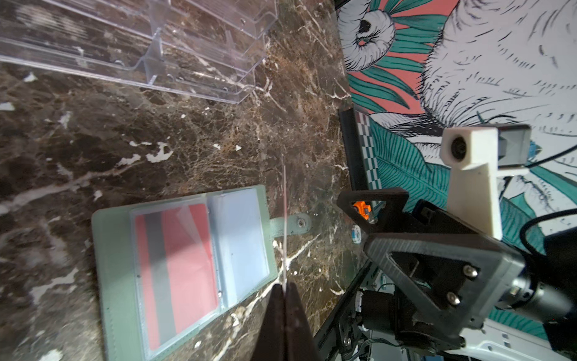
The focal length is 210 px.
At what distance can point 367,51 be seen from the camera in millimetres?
656

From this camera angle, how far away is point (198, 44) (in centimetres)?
21.2

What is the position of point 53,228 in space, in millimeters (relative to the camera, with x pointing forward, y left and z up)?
(117, 135, -26)

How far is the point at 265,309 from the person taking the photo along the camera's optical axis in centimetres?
23.8

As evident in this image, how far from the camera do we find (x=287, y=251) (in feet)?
0.927

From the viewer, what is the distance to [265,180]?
268 millimetres

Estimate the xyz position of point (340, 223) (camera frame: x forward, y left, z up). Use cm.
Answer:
(42.8, -10.3, -8.0)

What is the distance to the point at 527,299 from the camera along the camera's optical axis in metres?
0.183

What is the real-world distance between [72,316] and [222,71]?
22.6 cm

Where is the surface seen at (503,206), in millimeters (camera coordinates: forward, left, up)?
(519, -515, -59)

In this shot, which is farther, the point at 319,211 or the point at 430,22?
the point at 430,22

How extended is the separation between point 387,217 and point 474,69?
0.534 m

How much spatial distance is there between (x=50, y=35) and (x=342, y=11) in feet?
2.587

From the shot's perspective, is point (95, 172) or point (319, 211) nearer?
point (95, 172)

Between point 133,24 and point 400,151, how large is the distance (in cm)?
65.7

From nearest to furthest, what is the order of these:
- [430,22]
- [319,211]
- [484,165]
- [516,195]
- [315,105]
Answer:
[484,165]
[319,211]
[315,105]
[516,195]
[430,22]

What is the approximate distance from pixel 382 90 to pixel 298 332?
71.1 cm

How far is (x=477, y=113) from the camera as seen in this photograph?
0.526 m

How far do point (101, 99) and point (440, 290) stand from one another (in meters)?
0.270

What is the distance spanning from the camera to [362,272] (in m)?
0.478

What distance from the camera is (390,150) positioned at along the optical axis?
2.120ft

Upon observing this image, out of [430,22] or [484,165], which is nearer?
[484,165]

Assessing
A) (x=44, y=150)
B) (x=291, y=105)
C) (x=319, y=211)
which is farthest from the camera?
(x=319, y=211)
